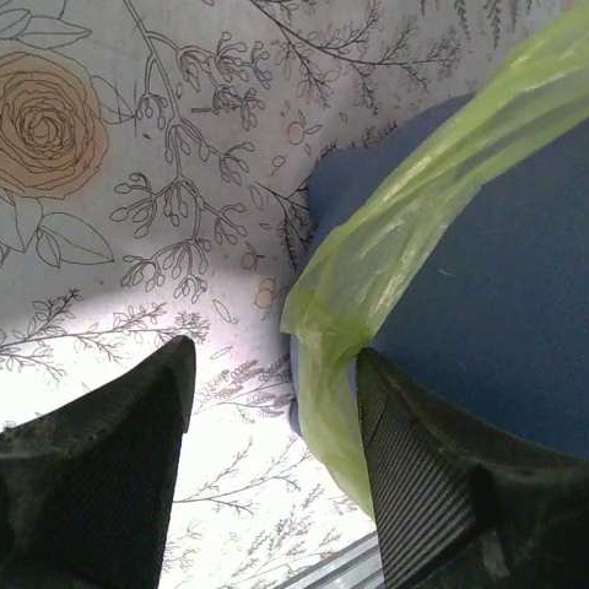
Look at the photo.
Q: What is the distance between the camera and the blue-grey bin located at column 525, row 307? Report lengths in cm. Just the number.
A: 11.8
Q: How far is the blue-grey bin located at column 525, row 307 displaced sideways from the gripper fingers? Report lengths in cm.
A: 6.3 right
